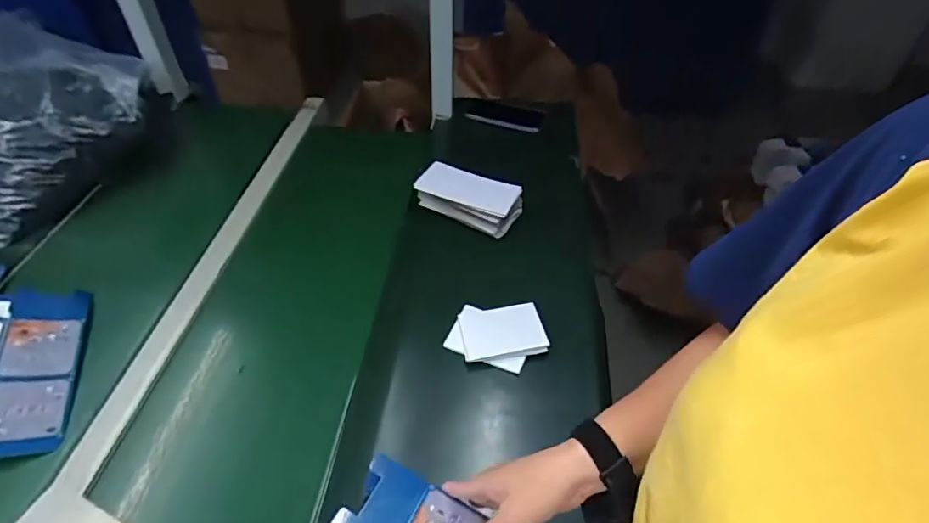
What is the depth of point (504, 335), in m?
0.674
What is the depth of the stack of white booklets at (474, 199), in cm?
85.0
